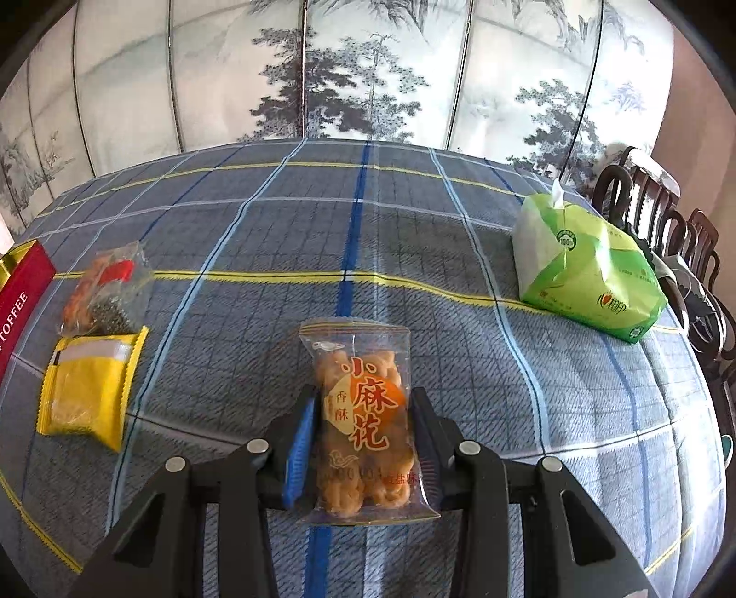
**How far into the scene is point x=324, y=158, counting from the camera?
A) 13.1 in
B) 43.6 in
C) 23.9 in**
A) 13.1 in

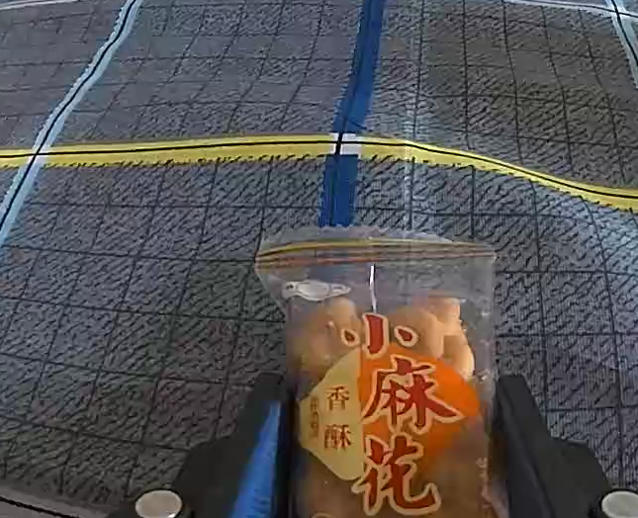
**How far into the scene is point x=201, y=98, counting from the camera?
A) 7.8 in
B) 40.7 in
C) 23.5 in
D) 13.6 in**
A) 7.8 in

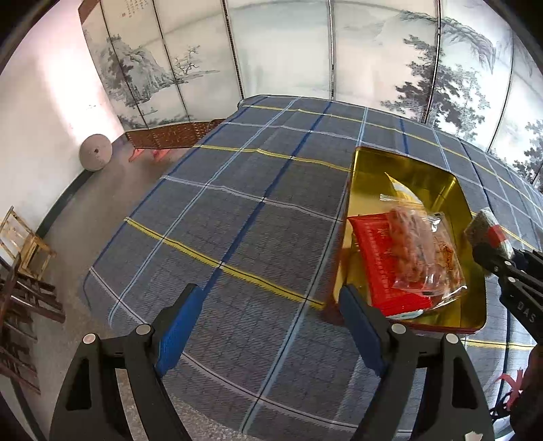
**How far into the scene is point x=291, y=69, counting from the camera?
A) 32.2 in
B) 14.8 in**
A) 32.2 in

